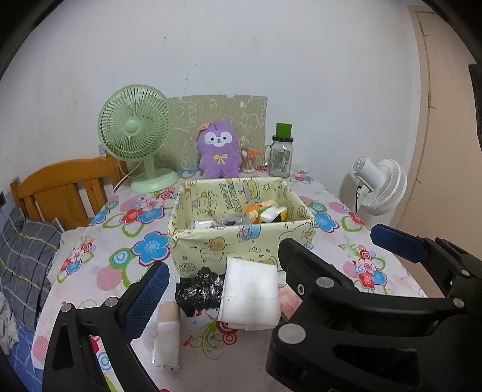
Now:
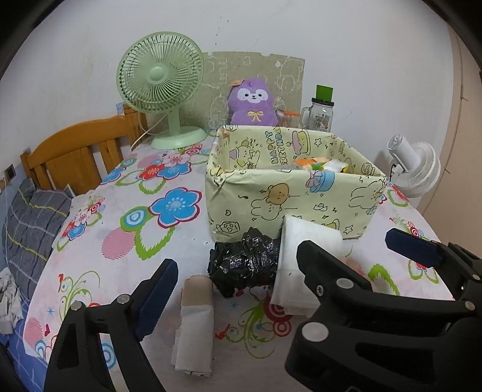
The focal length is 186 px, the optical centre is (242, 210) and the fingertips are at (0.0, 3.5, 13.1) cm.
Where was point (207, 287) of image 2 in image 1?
[175, 309]
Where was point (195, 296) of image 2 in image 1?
[167, 316]
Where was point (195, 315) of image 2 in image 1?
[167, 329]
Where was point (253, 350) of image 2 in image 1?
[208, 354]
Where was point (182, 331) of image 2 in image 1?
[158, 340]
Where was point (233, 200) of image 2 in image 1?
[187, 249]
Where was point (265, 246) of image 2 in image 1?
[213, 280]
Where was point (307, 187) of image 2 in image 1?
[239, 237]
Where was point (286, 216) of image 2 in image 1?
[227, 258]
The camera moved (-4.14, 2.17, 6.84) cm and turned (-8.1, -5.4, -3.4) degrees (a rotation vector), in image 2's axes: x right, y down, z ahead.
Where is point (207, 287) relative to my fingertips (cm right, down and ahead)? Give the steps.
Match in image 1: (175, 309)
Lens distortion: too large to triangulate
Depth ≈ 15.8 cm
Right of the camera ≈ -3.2 cm
Down from the camera ≈ 7.0 cm
Offset = (right, down, depth) - fingertips = (-3.2, 7.0, 15.8) - (0.0, 3.5, 13.1) = (-3.2, 3.5, 2.7) cm
Between the fingers? no
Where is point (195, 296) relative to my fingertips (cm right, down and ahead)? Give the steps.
Match in image 1: (167, 316)
Lens distortion: too large to triangulate
Depth ≈ 14.8 cm
Right of the camera ≈ -4.2 cm
Down from the camera ≈ 7.6 cm
Offset = (right, down, depth) - fingertips = (-4.2, 7.6, 14.8) - (0.0, 3.5, 13.1) = (-4.2, 4.1, 1.7) cm
Between the fingers? no
